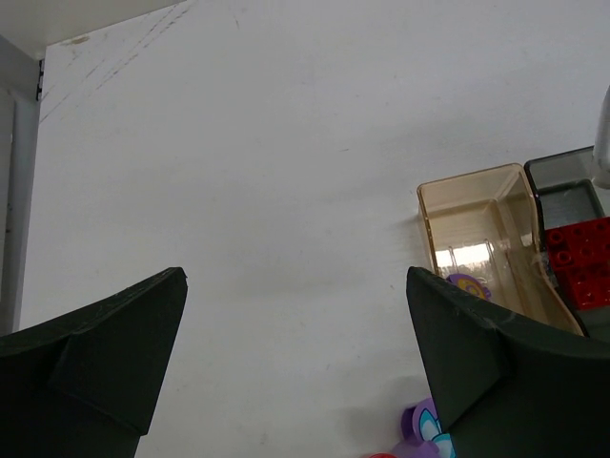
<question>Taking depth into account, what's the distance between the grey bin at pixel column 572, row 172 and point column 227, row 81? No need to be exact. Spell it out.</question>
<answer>thirty-seven centimetres</answer>
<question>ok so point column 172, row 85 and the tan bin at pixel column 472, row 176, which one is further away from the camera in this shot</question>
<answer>point column 172, row 85</answer>
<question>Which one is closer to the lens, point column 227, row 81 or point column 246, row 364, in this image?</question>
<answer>point column 246, row 364</answer>
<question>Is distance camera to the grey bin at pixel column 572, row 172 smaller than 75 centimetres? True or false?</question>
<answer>true</answer>
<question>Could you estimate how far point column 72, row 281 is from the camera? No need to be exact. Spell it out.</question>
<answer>forty-two centimetres</answer>
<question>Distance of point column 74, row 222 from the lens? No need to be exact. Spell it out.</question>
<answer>forty-four centimetres</answer>
